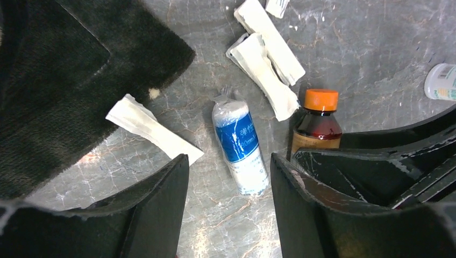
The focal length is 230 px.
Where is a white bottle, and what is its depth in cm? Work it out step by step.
Position in the image: (441, 79)
Edge pixels: (440, 64), (440, 99)
Apparent span = 99 − 64 = 35 px
Real span ≈ 4.4 cm
Depth = focal length × real span ÷ apparent span = 230 × 4.4 ÷ 35 = 28.9 cm
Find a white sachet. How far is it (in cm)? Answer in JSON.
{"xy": [246, 52], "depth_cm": 18.8}
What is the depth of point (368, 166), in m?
0.168
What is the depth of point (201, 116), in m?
0.204
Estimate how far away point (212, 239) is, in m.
0.247
